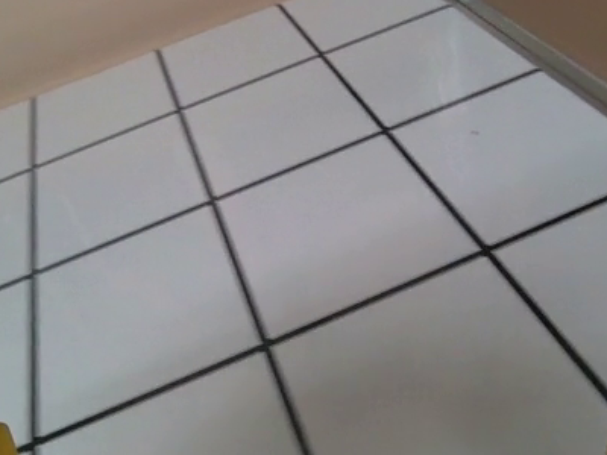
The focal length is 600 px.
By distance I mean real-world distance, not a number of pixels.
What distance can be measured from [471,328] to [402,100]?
15.8 centimetres

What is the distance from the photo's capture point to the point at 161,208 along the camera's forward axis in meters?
0.32

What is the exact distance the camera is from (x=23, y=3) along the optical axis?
1.431 ft

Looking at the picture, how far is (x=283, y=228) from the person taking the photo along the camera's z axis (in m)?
0.29

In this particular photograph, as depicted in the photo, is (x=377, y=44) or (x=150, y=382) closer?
(x=150, y=382)

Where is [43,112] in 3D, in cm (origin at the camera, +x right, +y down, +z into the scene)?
(-18.7, -8.2, 42.7)

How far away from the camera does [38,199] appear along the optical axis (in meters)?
0.35

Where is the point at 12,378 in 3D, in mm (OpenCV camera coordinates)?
(-129, 67, 262)

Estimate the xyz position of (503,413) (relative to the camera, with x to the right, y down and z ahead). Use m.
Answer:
(0.068, 0.063, 0.204)

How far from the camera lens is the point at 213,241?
294 millimetres

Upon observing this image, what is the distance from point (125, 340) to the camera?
263mm

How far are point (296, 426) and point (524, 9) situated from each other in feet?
1.14

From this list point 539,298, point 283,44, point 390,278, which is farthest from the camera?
point 283,44

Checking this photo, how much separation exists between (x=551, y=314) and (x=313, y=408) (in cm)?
9.6

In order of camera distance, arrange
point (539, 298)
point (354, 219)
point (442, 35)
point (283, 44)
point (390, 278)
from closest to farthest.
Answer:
point (539, 298)
point (390, 278)
point (354, 219)
point (442, 35)
point (283, 44)

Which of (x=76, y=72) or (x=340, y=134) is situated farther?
(x=76, y=72)

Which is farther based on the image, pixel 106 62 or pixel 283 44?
pixel 106 62

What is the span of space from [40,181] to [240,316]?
186mm

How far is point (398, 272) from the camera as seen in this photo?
0.841 ft

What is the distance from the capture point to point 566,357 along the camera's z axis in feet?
0.70

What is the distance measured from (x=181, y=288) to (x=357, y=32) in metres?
0.23

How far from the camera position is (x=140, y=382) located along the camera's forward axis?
9.63 inches

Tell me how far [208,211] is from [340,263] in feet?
0.27
